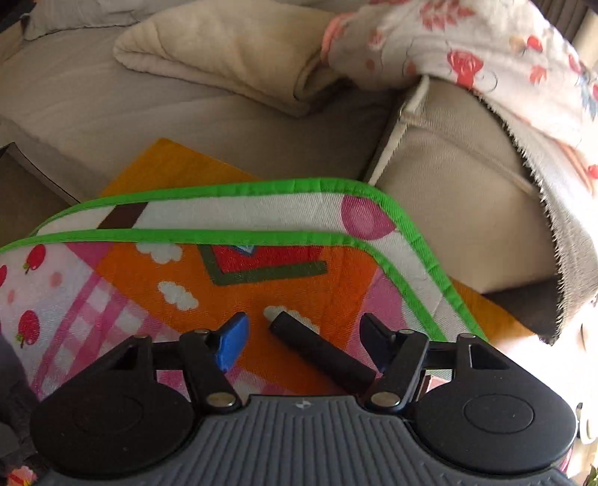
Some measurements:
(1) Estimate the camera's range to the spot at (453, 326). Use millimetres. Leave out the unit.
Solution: 209
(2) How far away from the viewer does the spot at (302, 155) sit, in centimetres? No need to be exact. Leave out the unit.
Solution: 37
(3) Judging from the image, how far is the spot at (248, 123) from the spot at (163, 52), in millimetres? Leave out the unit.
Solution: 233
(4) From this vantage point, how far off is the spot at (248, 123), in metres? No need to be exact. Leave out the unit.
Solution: 0.38
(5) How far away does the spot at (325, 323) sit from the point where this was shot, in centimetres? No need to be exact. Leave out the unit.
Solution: 19
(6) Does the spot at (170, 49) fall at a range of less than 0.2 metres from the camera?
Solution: no
